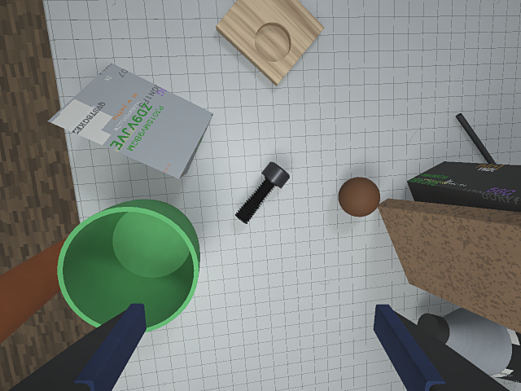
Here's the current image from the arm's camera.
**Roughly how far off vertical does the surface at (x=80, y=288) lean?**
1°

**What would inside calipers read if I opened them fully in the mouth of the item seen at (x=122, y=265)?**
9.0 centimeters

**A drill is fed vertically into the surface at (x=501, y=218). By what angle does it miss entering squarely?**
90°

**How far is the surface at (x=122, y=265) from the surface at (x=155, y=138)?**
13.1 centimeters

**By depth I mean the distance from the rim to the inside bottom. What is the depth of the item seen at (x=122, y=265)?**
7.3 centimeters

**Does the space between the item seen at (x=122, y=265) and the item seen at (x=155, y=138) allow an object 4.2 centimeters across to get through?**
no

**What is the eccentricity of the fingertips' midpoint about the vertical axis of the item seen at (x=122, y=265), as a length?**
8.4 centimeters

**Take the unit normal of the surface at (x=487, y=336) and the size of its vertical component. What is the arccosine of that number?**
44°

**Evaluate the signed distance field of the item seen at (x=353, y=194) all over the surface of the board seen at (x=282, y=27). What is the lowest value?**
11.5 centimeters

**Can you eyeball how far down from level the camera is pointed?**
78°

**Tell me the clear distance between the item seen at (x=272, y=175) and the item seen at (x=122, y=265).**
4.0 centimeters

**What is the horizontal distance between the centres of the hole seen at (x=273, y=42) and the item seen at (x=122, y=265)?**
21.9 centimeters

